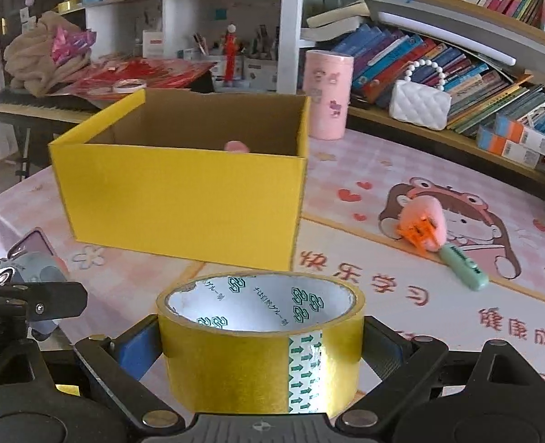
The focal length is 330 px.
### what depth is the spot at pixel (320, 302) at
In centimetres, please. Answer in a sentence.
I'd estimate 15.1cm.

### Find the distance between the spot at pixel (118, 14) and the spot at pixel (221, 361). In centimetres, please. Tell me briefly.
Best guess: 136.5cm.

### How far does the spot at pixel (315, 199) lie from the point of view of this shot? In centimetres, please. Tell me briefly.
43.6cm or so.

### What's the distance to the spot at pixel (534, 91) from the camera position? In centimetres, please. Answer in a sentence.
The depth is 52.9cm.

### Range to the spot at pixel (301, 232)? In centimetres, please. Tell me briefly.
Close to 37.5cm.

